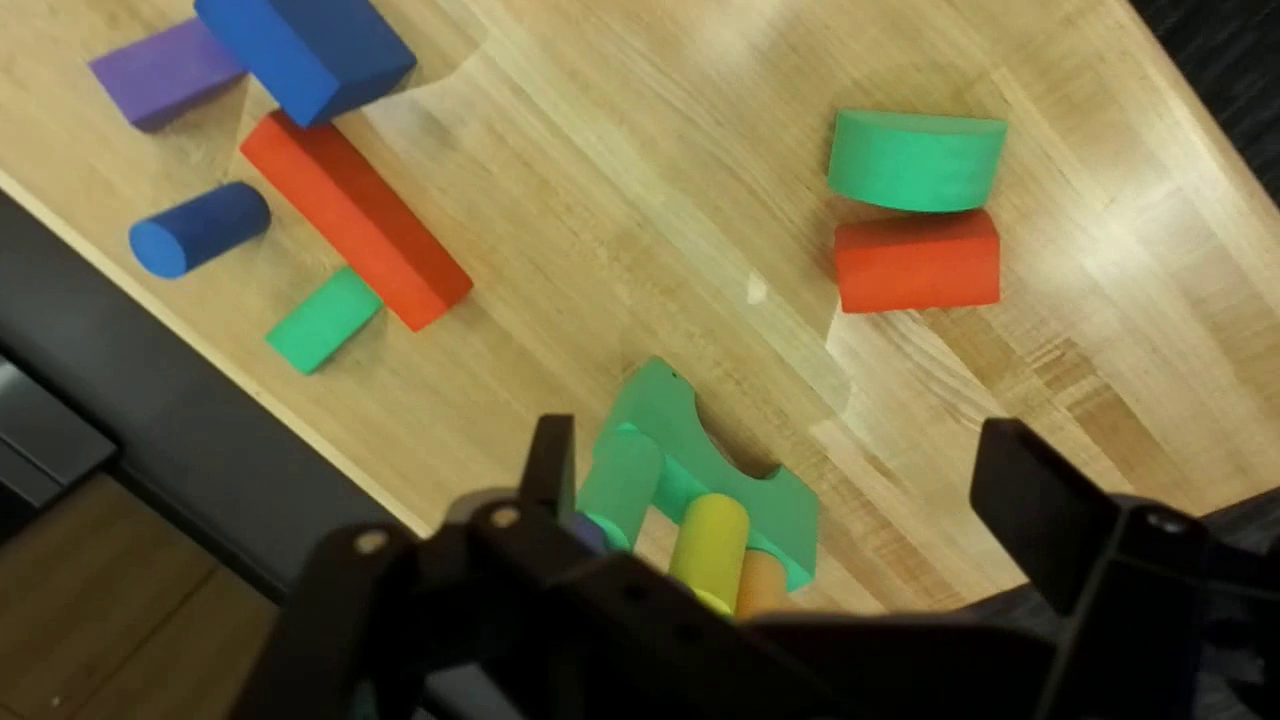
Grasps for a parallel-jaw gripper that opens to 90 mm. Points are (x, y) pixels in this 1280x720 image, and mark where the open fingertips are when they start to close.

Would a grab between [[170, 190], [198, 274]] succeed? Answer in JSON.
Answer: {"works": true}

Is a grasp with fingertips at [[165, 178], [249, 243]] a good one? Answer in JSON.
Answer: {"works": false, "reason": "slips"}

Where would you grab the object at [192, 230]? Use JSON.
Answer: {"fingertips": [[150, 202], [227, 272]]}

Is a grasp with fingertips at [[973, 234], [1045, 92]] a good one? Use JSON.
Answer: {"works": false, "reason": "slips"}

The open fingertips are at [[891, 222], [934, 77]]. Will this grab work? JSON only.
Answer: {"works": true}

